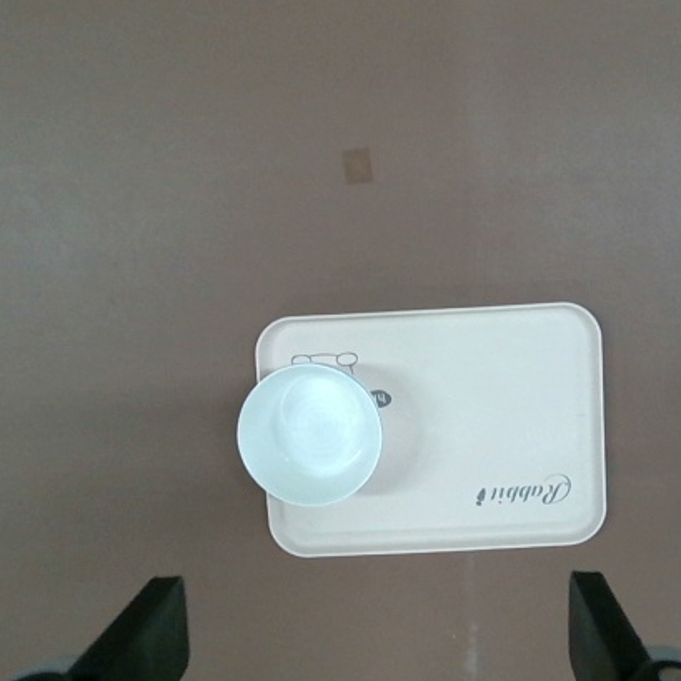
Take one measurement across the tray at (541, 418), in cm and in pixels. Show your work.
True size ~ 22.3 cm
Edges: (426, 309), (439, 552)
Apparent size = sqrt((439 - 426)**2 + (552 - 309)**2) = 243 px
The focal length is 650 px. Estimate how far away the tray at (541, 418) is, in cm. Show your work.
Distance = focal length * true size / apparent size = 650 * 22.3 / 243 = 59.7 cm
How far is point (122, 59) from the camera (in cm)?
55.9
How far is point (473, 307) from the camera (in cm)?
57.3
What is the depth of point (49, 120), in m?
0.566
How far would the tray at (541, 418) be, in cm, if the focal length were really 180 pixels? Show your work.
Distance = focal length * true size / apparent size = 180 * 22.3 / 243 = 16.5 cm
